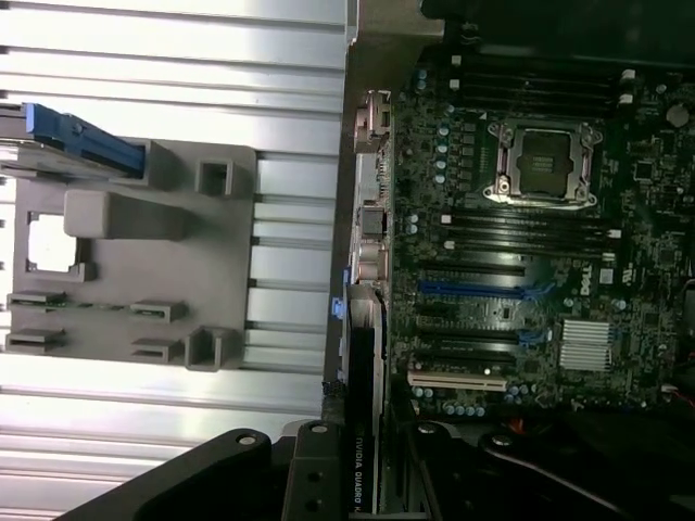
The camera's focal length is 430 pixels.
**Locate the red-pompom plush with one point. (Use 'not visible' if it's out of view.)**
not visible

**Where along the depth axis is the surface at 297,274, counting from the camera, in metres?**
about 0.405 m

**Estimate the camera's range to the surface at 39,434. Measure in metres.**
about 0.410 m

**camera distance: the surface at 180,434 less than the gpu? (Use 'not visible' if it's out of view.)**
no

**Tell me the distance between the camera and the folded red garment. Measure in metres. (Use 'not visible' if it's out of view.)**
not visible

